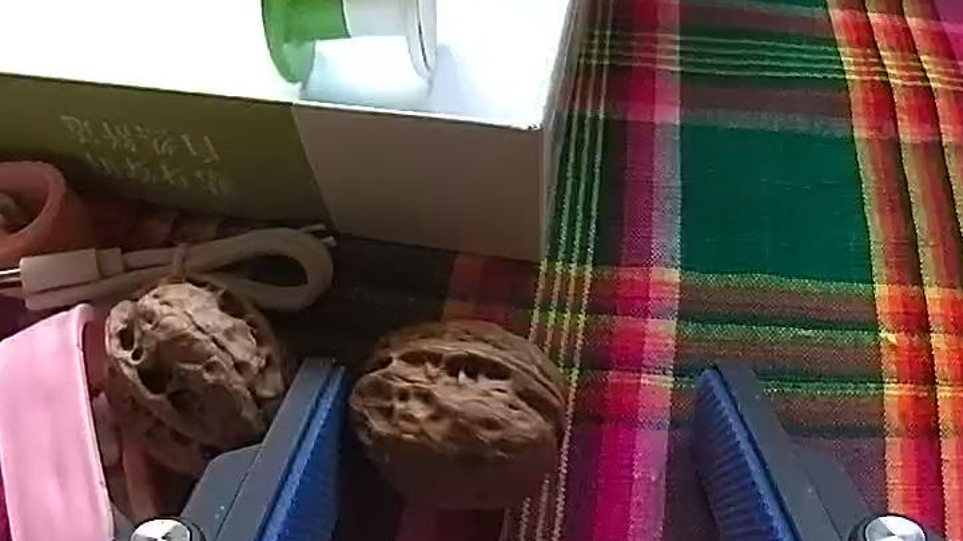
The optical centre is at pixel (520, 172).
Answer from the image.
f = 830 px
[request] xyz of the walnut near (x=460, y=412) relative to the camera, in inches, axes x right, y down, z forward.
[reply] -0.3, 1.2, 4.0
[request] Measured from the camera, what are the coordinates of the pink clip along x right, y down, z forward? Please use inches.
[reply] -2.7, 1.2, 4.1
